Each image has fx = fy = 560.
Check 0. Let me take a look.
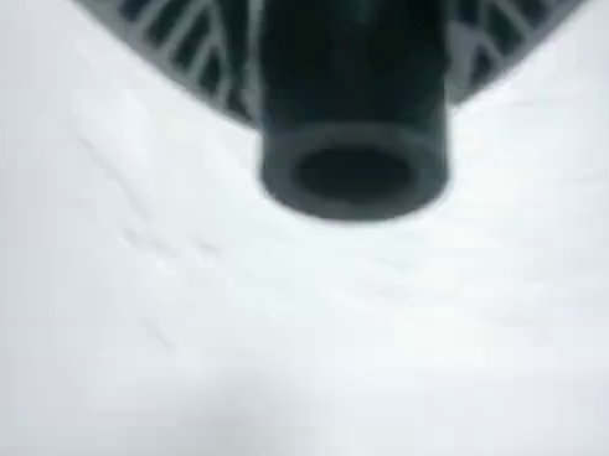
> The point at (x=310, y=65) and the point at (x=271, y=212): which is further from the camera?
the point at (x=271, y=212)
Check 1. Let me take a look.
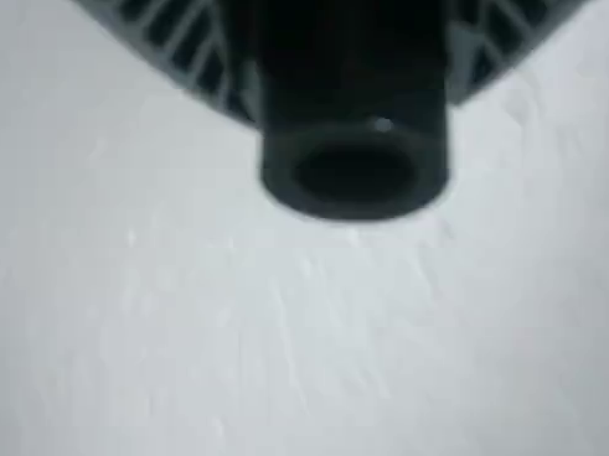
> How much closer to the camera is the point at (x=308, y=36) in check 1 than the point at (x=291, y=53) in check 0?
0.028 m
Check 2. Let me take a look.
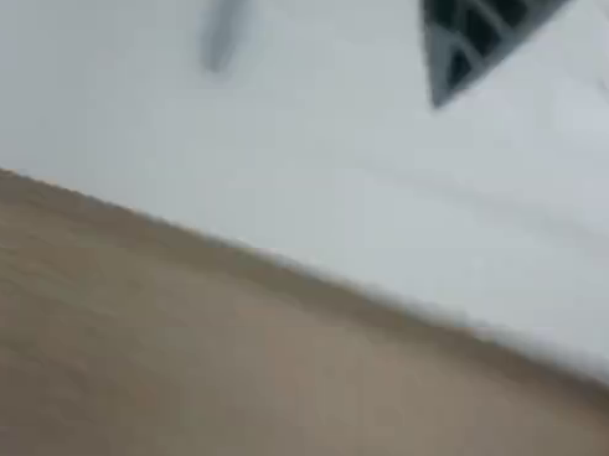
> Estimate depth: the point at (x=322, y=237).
0.286 m
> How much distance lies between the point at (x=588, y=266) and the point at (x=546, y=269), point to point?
0.022 m
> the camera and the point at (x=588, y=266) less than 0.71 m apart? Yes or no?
yes
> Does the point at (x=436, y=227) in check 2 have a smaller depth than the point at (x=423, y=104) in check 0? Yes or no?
no
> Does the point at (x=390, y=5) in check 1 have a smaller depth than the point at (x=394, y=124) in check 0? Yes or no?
yes
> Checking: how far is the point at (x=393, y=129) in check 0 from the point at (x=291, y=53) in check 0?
0.026 m
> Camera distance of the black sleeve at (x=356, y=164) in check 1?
0.089 m
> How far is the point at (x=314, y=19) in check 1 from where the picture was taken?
0.080 m
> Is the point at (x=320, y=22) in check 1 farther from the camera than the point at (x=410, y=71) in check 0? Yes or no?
no
